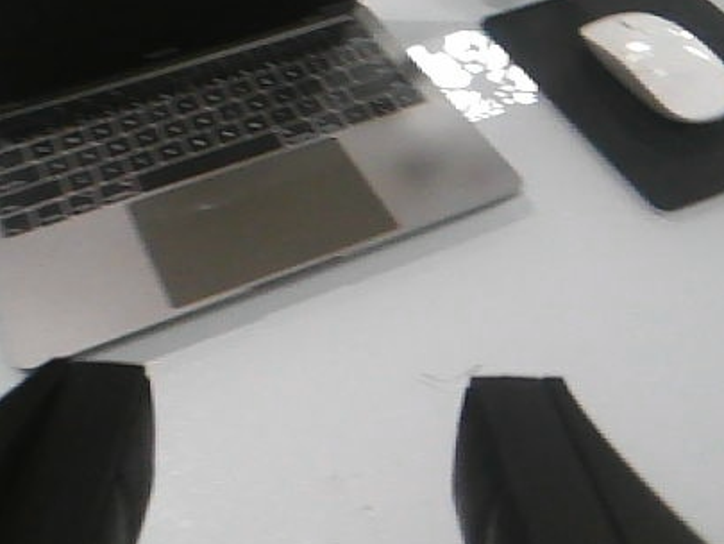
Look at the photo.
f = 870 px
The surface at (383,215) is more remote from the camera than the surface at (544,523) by 41.3 centimetres.
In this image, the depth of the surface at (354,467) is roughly 41.0 centimetres.
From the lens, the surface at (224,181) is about 51.3 centimetres away.
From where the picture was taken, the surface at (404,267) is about 48.7 centimetres away.
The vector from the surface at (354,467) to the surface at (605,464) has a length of 32.5 centimetres.
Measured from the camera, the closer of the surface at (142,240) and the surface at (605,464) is the surface at (605,464).
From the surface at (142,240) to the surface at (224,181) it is 6.2 centimetres.
